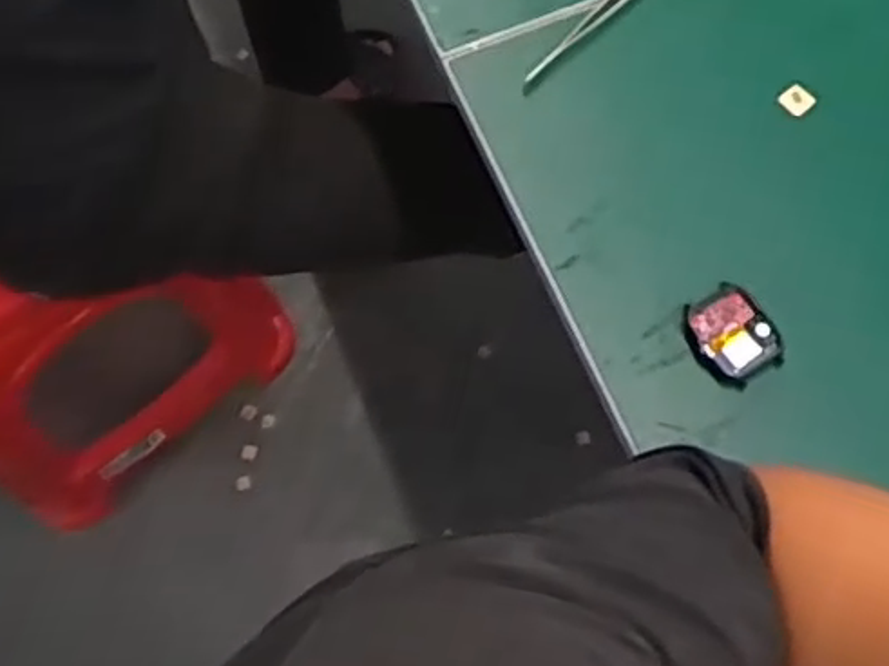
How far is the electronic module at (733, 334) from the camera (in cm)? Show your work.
Edge pixels: (706, 295), (756, 376)
Real size ~ 4.7 cm
Apparent size = sqrt((756 - 706)**2 + (376 - 295)**2) = 95 px
Focal length ~ 1050 px
Distance from the camera = focal length * real size / apparent size = 1050 * 4.7 / 95 = 51.9 cm
